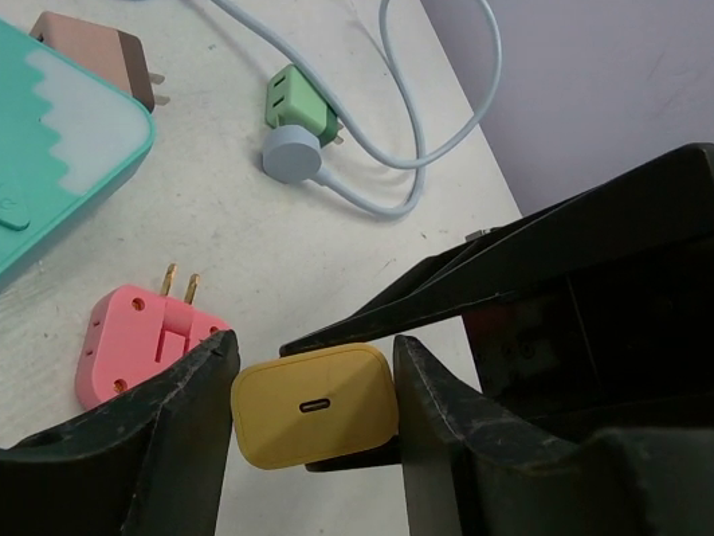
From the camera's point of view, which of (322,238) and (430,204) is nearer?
(322,238)

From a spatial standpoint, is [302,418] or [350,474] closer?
[302,418]

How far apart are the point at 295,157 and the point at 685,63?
0.526 m

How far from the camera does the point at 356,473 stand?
0.313 metres

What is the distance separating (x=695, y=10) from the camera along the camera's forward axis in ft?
1.947

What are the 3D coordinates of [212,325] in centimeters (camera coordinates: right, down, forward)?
(-6.8, 2.7, 24.6)

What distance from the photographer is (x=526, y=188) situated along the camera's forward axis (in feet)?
2.428

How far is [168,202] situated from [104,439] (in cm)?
21.3

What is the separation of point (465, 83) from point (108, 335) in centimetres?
62.3

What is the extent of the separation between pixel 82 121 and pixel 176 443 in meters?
0.151

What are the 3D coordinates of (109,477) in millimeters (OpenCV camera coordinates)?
(-31, 26, 63)

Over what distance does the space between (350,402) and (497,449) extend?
0.070 meters

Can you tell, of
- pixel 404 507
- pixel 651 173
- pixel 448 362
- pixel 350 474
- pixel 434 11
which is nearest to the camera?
pixel 651 173

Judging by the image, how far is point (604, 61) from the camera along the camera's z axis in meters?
0.646

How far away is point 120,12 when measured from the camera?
0.282m

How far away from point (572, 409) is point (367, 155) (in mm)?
329

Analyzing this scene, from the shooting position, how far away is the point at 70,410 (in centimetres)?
19.9

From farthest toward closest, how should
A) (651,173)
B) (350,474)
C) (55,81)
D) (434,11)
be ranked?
(434,11)
(350,474)
(55,81)
(651,173)

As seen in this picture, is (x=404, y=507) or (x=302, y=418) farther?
(x=404, y=507)

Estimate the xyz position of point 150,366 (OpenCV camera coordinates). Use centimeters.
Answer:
(-8.6, 4.1, 21.5)

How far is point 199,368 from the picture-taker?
4.37 inches

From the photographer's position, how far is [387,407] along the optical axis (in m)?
0.137

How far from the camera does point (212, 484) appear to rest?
0.371 ft
